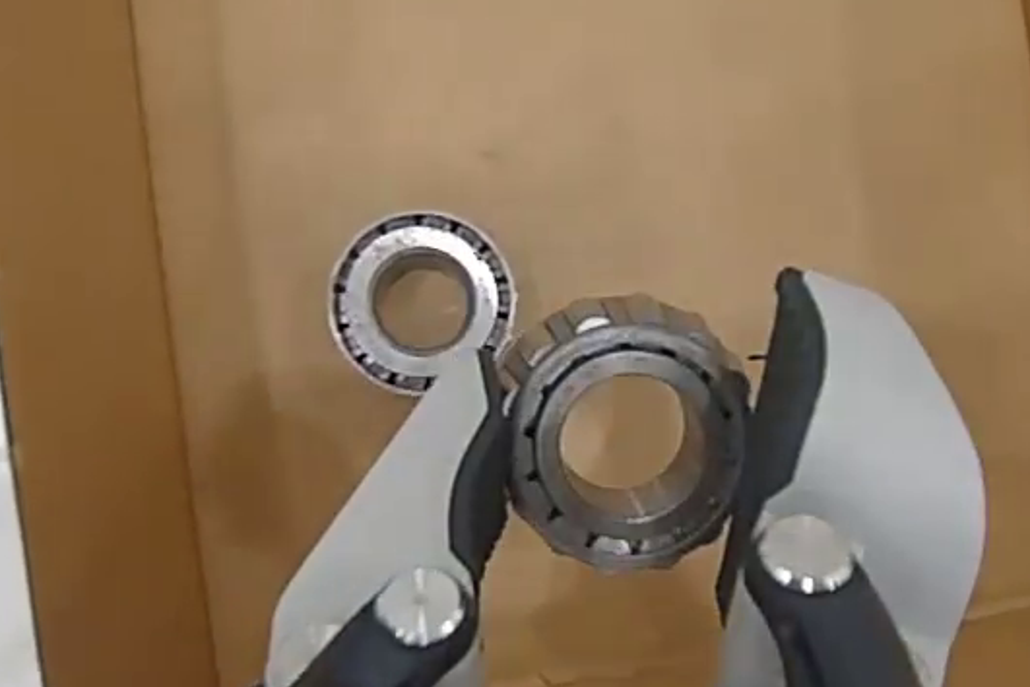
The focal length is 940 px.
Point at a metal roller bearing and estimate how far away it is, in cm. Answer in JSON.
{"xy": [652, 523], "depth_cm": 12.6}
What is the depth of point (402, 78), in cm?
20.4
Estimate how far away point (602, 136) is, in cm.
20.5
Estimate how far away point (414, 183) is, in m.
0.204
